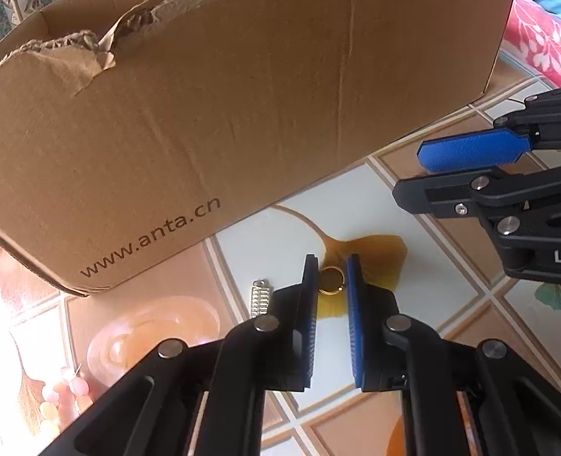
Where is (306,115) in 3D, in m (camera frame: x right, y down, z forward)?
(0.010, -0.045, 0.120)

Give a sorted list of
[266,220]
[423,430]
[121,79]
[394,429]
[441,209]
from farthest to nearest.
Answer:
1. [266,220]
2. [441,209]
3. [394,429]
4. [121,79]
5. [423,430]

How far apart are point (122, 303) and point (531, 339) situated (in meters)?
0.190

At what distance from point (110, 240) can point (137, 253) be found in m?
0.017

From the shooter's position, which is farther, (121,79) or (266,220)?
(266,220)

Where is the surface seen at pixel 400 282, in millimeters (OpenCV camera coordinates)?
(50, 24, 125)

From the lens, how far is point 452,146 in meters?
0.127

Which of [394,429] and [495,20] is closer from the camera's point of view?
[394,429]

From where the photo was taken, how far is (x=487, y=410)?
0.048 meters

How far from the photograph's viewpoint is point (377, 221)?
0.468ft

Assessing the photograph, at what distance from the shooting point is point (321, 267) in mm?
135

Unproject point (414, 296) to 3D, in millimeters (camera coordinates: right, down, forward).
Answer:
(55, 30, 120)

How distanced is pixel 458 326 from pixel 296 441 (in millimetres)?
80

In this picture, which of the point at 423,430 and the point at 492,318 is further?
the point at 492,318

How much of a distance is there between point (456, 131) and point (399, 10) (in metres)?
0.102

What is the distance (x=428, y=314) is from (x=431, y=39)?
12.6 centimetres

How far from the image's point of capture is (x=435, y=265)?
0.126 m

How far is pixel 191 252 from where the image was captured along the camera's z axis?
0.485ft

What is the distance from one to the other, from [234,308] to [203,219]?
0.041 meters

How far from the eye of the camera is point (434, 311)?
0.115 meters

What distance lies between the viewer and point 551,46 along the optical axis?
0.200 m

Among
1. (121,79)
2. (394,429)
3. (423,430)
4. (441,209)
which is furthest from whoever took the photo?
(441,209)

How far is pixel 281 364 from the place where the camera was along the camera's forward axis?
0.076 meters
